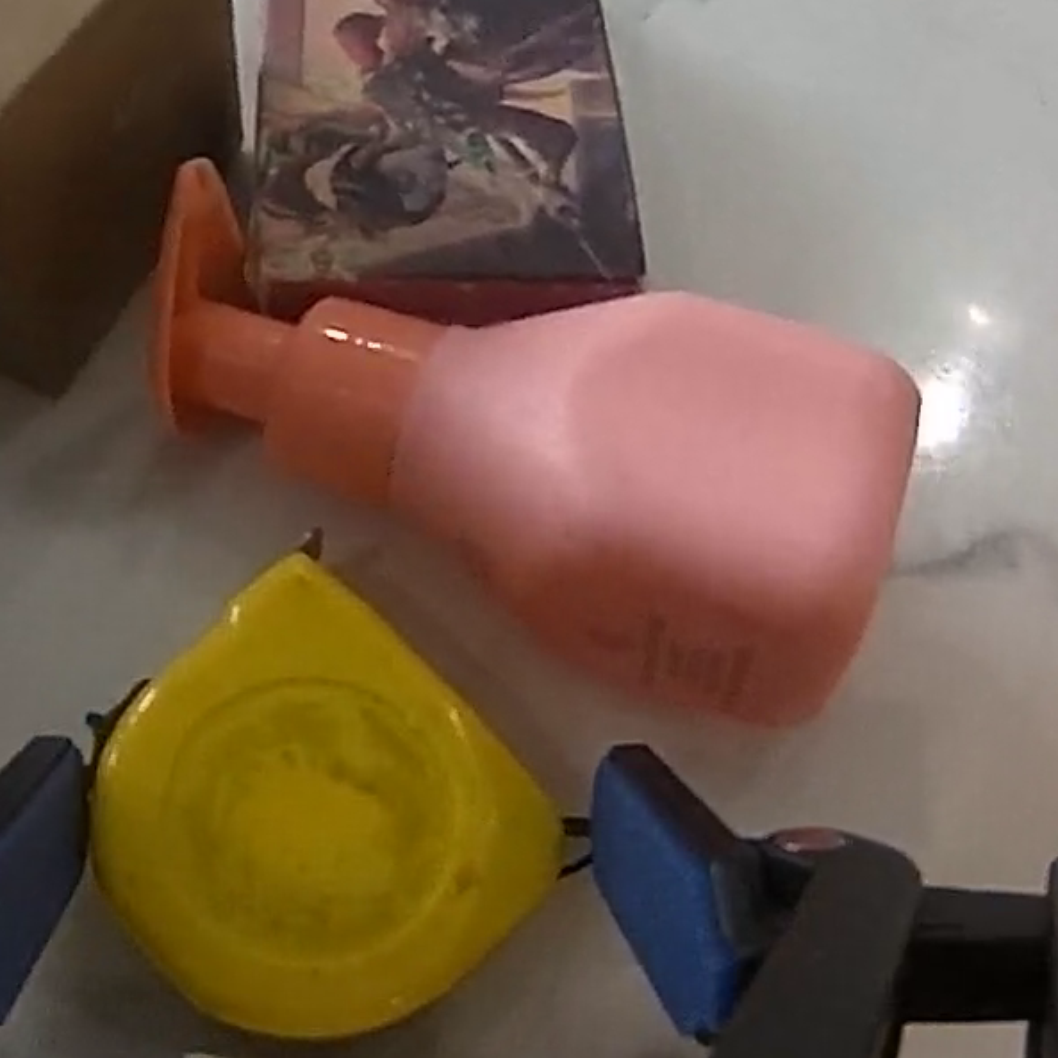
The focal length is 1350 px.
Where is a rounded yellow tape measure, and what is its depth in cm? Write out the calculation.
Pixel: (323, 834)
Edges: (158, 675), (455, 986)
Size in the image = √((455 − 158)² + (986 − 675)²) = 430 px
Real size ≈ 4.7 cm
Depth = focal length × real size / size in the image = 1350 × 4.7 / 430 = 14.8 cm
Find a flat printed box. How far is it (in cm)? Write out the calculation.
Pixel: (438, 86)
Edges: (253, 102), (622, 112)
Size in the image = √((622 − 253)² + (112 − 102)²) = 369 px
Real size ≈ 5.7 cm
Depth = focal length × real size / size in the image = 1350 × 5.7 / 369 = 20.9 cm
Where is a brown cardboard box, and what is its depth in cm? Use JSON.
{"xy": [8, 115], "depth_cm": 15.5}
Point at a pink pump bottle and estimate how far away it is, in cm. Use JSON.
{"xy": [618, 470], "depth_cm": 15.2}
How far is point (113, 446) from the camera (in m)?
0.199
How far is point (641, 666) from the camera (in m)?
0.165
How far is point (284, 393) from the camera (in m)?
0.177
